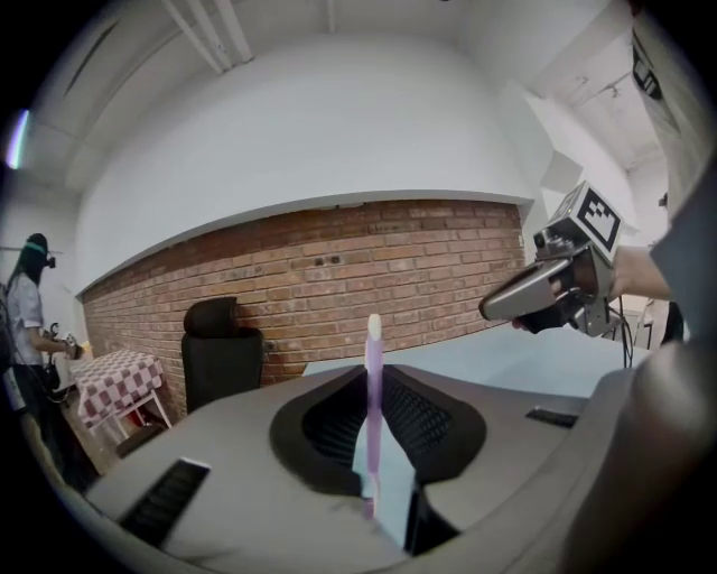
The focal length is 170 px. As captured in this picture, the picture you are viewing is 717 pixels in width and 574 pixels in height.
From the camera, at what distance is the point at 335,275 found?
0.69 m

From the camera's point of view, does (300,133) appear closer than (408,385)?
No

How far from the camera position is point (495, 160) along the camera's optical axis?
576 millimetres

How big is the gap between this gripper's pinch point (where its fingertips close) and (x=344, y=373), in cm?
2.7

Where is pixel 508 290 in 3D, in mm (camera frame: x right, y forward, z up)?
(144, 141, -7)

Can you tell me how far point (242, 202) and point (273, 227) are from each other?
0.17 metres

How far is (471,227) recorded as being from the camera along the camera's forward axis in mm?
715

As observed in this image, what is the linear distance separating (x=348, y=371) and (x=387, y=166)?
676mm

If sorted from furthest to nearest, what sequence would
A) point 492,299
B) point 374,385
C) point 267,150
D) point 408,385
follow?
point 267,150, point 492,299, point 374,385, point 408,385

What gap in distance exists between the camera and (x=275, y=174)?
529 mm

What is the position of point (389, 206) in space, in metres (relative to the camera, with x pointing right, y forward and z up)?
(0.104, 0.690, 0.335)

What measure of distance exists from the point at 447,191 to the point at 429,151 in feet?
0.59

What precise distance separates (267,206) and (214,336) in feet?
1.92

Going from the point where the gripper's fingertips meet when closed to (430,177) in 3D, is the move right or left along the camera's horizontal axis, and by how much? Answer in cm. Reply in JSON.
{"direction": "right", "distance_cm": 24.3}

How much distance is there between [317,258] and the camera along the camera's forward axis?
0.69 metres

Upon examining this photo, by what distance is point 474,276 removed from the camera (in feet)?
2.38

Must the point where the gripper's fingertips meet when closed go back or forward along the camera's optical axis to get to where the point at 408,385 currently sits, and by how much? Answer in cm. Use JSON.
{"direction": "back", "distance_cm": 3.2}

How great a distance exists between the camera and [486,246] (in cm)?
72.3

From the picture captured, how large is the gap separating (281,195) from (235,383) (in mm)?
743

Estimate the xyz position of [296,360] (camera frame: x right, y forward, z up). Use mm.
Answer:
(-311, 694, -345)

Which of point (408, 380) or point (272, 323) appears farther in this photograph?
point (272, 323)

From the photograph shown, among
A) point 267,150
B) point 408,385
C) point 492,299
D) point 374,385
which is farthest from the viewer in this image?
point 267,150

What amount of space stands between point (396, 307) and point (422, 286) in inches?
5.91

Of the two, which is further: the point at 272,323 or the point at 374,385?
the point at 272,323

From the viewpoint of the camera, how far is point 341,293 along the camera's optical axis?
696 millimetres

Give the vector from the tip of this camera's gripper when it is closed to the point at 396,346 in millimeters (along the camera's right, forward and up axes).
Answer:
(128, 603, -225)

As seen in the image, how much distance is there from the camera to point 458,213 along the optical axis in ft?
2.32
